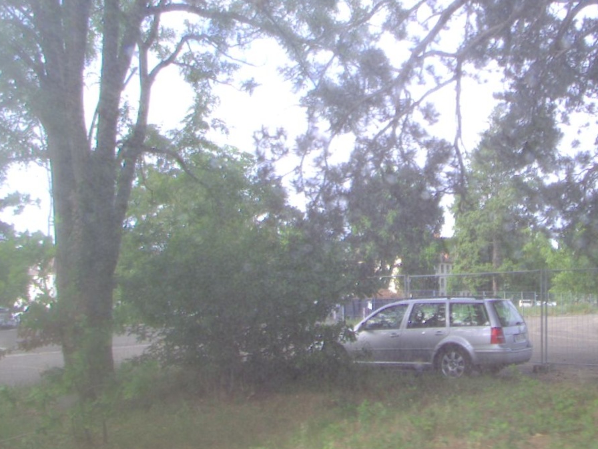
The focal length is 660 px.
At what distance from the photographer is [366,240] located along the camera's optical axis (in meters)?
8.77

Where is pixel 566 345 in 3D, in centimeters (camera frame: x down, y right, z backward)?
(353, 825, -1911)

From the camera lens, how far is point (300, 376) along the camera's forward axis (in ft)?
31.0

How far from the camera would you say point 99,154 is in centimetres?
814

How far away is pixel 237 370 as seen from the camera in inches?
364

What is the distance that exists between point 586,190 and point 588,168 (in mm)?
1418

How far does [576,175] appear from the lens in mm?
12238

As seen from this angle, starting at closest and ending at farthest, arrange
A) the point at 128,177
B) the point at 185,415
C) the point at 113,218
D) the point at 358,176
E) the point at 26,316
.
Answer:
the point at 26,316 → the point at 185,415 → the point at 358,176 → the point at 113,218 → the point at 128,177

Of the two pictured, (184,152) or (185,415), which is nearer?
(185,415)

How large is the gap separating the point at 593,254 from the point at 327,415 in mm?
6234

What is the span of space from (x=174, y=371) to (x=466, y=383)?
4400 millimetres

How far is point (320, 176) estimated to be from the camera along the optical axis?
829 cm

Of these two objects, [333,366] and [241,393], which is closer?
[241,393]

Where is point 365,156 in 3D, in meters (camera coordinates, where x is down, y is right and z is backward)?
(-0.83, 0.86, -8.46)

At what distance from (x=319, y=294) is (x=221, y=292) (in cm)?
134

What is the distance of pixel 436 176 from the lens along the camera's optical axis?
8.92 metres

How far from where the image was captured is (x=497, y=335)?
10493 millimetres

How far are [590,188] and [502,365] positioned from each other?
440cm

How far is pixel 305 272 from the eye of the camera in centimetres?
1034

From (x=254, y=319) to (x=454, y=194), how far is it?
361cm

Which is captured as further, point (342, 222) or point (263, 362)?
point (263, 362)

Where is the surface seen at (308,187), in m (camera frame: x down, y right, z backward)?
(-0.44, 0.14, -8.46)

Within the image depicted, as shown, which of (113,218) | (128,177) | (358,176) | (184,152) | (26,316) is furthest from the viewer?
(184,152)
